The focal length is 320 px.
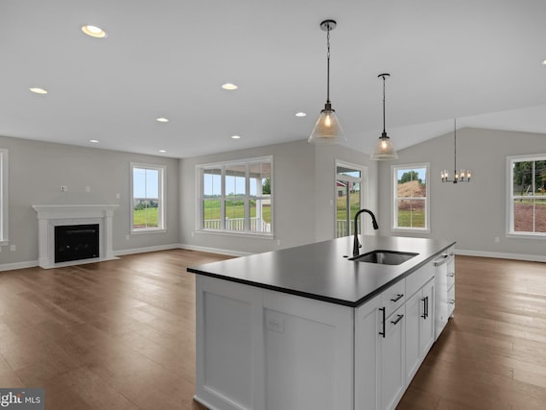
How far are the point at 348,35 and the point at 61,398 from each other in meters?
3.19

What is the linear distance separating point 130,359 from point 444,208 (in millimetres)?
7631

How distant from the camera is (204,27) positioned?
231cm

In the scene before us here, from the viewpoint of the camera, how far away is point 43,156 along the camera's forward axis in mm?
6588

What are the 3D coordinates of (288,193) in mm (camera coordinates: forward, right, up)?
(6594, 324, 238)

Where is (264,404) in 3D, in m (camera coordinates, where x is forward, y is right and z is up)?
(1.70, -0.04, -1.06)

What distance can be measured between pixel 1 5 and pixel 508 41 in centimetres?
357

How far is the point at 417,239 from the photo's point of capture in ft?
12.0

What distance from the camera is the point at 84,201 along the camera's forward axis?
7.20 meters

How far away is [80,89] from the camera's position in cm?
364

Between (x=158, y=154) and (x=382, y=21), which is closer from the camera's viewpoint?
(x=382, y=21)

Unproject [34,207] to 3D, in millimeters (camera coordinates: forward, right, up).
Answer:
(6366, -4602, -55)

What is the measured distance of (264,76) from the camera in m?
3.19

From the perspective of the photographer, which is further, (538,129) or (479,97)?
(538,129)

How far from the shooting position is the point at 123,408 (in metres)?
2.03

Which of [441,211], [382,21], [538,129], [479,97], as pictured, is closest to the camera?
[382,21]

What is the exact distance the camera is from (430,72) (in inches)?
120

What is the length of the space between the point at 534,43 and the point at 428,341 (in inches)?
98.9

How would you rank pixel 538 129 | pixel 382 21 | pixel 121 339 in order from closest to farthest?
1. pixel 382 21
2. pixel 121 339
3. pixel 538 129

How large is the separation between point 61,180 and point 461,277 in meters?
7.89

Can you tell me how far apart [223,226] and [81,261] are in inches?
121

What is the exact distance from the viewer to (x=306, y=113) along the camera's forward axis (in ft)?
14.8
